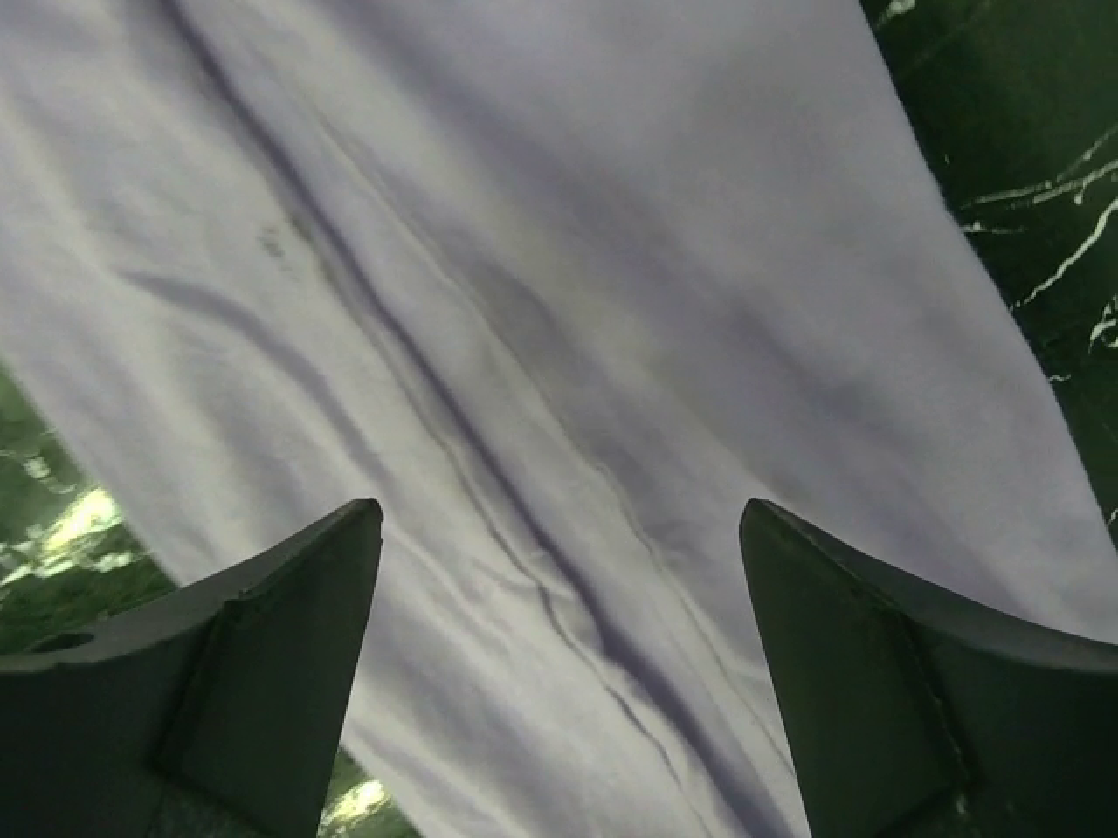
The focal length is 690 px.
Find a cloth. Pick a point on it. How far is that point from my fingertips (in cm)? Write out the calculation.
Where the fingertips would meet: pixel (557, 515), depth ≈ 14.9 cm
Cloth: pixel (572, 278), depth ≈ 16.2 cm
Forward = object depth - fingertip depth = 16.2 - 14.9 = 1.3 cm
Right of the fingertips ≈ 0.3 cm
Down from the fingertips ≈ -5.4 cm
Total distance = √(forward² + right² + down²) = √(1.3² + 0.3² + (-5.4)²) = 5.6 cm
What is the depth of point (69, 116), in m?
0.174
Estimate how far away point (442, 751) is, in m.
0.227
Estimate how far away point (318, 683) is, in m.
0.112
